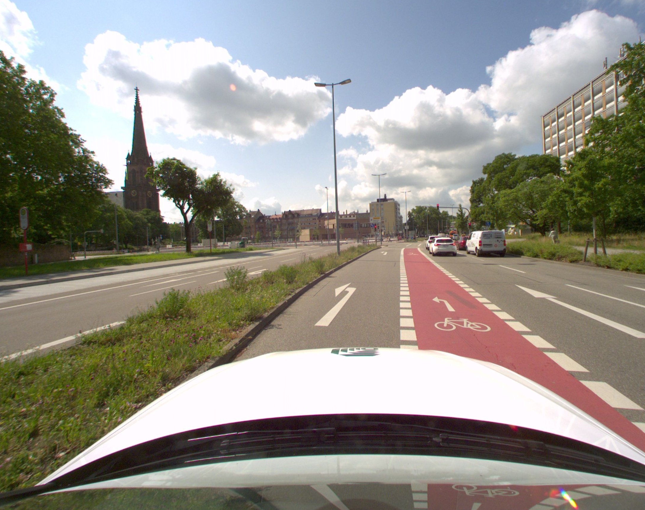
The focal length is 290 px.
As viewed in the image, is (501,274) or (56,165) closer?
(501,274)

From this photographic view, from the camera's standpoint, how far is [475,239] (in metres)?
20.3

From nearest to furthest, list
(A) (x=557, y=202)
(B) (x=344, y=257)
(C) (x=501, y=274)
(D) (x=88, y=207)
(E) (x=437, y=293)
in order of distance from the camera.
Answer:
(E) (x=437, y=293)
(C) (x=501, y=274)
(B) (x=344, y=257)
(A) (x=557, y=202)
(D) (x=88, y=207)

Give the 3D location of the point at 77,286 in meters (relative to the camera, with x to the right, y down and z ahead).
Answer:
(-10.83, 1.35, 14.22)

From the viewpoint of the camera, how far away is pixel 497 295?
23.4 ft

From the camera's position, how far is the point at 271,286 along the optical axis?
8.32 metres

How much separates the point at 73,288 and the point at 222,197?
2422 centimetres

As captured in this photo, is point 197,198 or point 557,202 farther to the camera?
point 197,198

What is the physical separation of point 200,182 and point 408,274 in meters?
31.8

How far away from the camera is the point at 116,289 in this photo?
479 inches

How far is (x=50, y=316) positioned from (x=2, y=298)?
6828 millimetres

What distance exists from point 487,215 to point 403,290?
23.6 m

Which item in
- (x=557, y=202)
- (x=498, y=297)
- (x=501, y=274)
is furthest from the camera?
(x=557, y=202)

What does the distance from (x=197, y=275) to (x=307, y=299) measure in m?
10.1

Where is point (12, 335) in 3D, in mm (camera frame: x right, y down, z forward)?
(-5700, 1449, 6082)

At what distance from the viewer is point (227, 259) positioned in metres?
28.0

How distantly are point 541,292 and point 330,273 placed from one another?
301 inches

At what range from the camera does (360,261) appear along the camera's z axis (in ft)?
60.4

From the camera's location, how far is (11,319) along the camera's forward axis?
25.4 feet

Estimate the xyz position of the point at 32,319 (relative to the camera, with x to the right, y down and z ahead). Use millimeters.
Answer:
(-6512, 1423, 7358)

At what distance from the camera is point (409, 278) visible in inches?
411

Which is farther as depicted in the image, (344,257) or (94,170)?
(94,170)

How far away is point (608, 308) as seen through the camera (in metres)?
5.46
